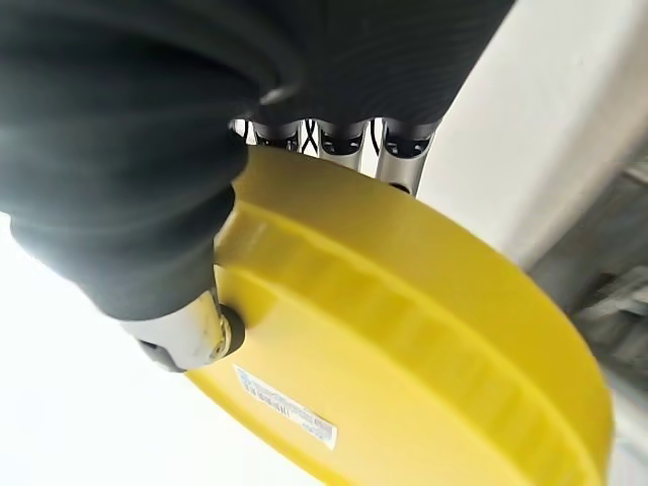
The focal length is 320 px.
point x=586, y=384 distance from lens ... 4 inches
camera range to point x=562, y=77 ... 6 inches
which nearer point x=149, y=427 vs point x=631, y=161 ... point x=631, y=161
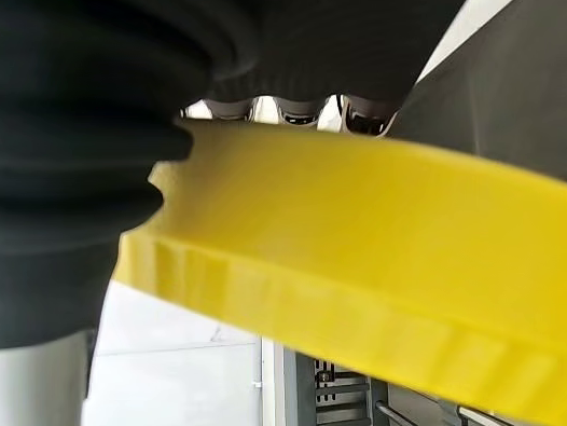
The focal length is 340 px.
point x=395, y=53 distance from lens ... 3 inches
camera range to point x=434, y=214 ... 3 inches
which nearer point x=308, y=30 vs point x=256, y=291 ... point x=308, y=30
